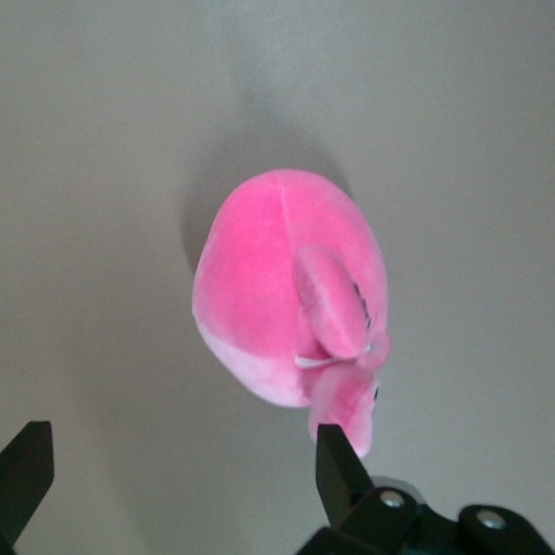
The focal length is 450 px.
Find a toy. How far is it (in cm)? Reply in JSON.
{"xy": [291, 283], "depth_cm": 25.4}
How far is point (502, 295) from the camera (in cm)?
37.8
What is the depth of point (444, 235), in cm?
37.0
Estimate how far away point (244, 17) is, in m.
0.344
